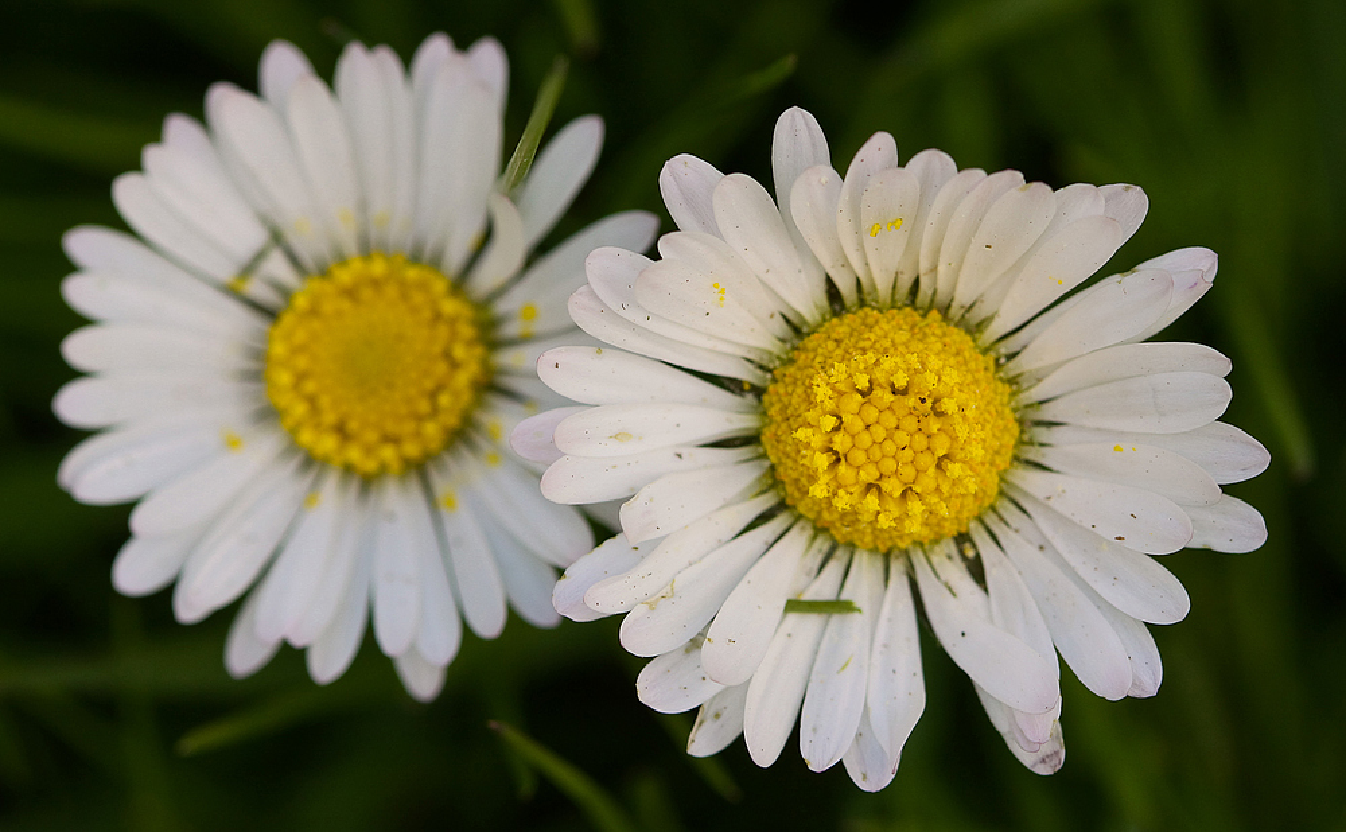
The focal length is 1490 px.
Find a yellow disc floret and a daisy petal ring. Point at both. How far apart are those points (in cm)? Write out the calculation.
Yellow disc floret: pixel (889, 427), depth ~ 4.6 cm
Daisy petal ring: pixel (886, 448), depth ~ 4.6 cm
Difference across the image ~ 0.1 cm
Depth difference = 4.6 - 4.6 = 0.0 cm
Distance = sqrt(difference across the image**2 + depth difference**2) = sqrt(0.1**2 + 0.0**2) = 0.1 cm
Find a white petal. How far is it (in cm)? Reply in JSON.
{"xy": [786, 671], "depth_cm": 4.7}
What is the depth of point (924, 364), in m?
0.046
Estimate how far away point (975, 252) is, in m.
0.045
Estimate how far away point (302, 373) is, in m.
0.055
